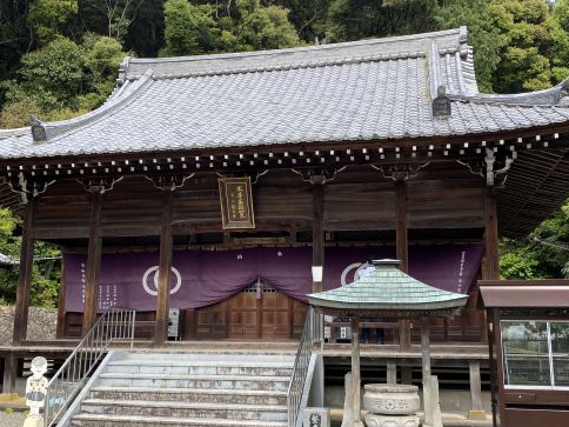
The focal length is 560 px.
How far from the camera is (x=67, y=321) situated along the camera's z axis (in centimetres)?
1438

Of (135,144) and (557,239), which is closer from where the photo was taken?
(135,144)

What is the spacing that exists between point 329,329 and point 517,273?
13172 millimetres

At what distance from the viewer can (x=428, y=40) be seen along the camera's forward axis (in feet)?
51.2

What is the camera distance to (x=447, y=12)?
31.8 metres

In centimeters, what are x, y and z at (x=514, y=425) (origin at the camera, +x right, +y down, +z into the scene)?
(299, 275, 724)

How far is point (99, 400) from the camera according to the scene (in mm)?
9013

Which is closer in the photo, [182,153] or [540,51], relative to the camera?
[182,153]

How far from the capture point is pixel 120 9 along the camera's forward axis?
36667mm

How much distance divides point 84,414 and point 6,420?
1882 millimetres

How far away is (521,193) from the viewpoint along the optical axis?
40.4 feet

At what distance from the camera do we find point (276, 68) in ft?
54.7

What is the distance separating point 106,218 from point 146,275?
6.46ft

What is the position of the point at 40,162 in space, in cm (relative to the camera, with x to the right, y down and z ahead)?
(-467, -97, 1066)

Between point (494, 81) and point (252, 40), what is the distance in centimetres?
1483

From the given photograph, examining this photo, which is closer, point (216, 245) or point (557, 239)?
point (216, 245)

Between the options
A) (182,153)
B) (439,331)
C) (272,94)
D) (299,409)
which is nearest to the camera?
(299,409)

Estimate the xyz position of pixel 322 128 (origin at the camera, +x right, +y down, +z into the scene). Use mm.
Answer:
(737, -1635, 10808)

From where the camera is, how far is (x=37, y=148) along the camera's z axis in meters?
11.3

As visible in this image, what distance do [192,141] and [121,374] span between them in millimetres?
4466

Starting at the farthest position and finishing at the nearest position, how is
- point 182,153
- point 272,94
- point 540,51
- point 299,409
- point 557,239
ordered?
point 540,51, point 557,239, point 272,94, point 182,153, point 299,409

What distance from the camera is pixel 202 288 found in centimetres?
1257

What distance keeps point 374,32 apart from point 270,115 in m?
26.9
